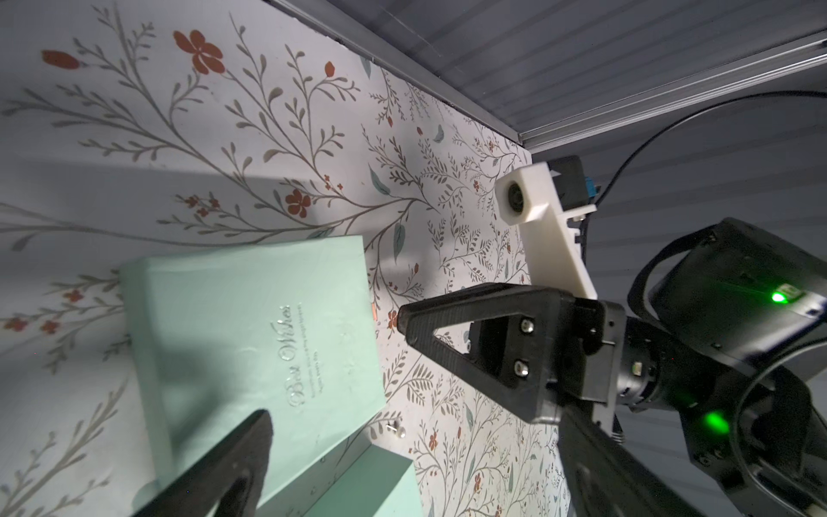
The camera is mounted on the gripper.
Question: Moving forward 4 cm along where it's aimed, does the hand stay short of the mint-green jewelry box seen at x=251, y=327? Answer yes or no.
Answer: no

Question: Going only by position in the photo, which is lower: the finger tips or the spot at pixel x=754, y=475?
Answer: the spot at pixel x=754, y=475

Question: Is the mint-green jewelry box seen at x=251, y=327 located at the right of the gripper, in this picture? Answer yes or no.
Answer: no

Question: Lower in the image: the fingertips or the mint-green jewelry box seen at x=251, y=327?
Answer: the fingertips

